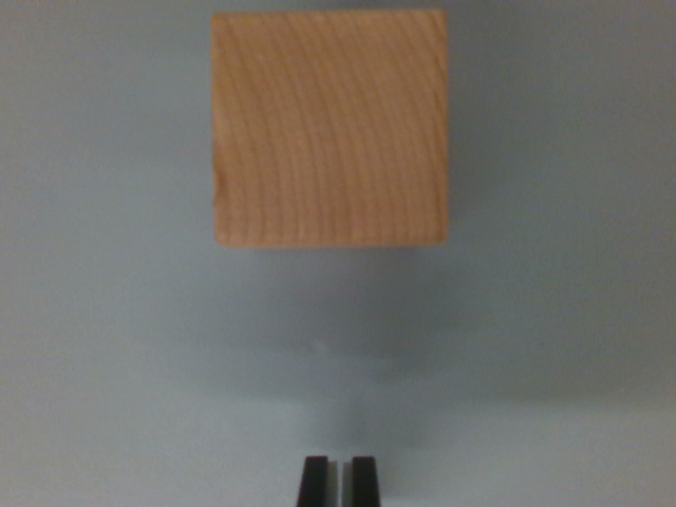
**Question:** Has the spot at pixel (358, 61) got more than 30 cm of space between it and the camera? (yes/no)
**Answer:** No

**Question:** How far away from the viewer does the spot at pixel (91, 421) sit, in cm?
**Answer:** 16 cm

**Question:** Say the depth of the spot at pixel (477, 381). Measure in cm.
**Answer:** 17 cm

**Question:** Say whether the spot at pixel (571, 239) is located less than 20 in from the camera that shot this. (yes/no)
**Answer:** Yes

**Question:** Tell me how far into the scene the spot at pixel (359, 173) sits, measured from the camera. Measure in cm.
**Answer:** 12 cm

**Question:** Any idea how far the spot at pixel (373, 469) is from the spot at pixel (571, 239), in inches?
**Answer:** 3 in

